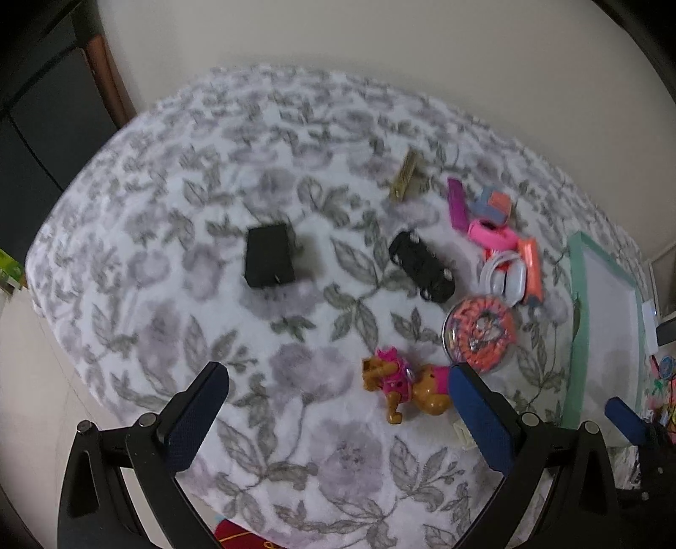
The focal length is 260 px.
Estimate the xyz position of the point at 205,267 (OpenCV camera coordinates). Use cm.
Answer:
(-12.8, -2.2, 22.9)

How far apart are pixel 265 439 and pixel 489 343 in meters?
0.20

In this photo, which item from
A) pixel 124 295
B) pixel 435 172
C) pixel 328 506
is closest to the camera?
pixel 328 506

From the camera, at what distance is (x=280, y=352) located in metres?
0.20

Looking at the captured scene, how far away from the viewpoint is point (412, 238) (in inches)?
8.38

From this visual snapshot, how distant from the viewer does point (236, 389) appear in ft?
0.63

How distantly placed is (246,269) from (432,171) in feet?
0.83

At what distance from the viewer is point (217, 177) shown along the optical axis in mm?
274

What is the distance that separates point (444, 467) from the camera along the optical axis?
0.561 feet

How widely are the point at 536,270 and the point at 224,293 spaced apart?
0.991 feet

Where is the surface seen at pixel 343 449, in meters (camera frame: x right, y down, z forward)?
(0.005, 0.126, 0.178)

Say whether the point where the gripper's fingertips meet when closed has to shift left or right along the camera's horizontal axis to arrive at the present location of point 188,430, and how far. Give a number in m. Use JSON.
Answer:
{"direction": "left", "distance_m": 0.051}

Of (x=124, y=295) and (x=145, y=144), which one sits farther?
(x=145, y=144)

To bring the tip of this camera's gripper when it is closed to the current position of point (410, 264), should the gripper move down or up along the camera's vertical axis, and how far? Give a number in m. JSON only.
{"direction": "up", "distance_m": 0.057}

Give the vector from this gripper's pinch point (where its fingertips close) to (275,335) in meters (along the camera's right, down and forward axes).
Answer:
(-0.051, 0.003, 0.079)

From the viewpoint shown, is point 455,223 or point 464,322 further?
point 455,223

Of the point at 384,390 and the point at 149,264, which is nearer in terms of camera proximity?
the point at 384,390

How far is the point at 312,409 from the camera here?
0.19m

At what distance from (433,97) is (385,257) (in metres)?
0.40

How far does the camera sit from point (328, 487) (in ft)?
0.54

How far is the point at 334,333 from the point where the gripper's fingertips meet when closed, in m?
0.08

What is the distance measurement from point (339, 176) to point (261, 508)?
34.2 centimetres

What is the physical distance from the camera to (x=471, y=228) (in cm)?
24.5

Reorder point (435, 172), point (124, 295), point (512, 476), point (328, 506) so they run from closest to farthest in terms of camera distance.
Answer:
point (512, 476), point (328, 506), point (124, 295), point (435, 172)

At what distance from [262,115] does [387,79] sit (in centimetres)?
28.1

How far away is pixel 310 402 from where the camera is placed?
0.628 feet

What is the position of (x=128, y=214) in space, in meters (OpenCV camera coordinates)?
(-0.277, -0.101, 0.252)
